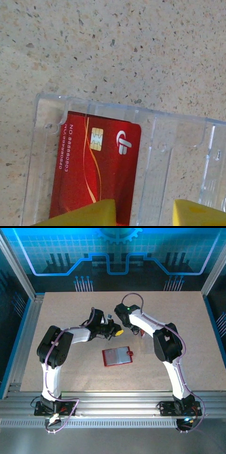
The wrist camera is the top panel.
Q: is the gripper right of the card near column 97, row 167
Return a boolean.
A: true
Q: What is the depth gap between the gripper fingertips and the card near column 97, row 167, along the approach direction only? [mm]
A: The fingertips would draw level with the card near column 97, row 167 after a forward move of 15 mm.
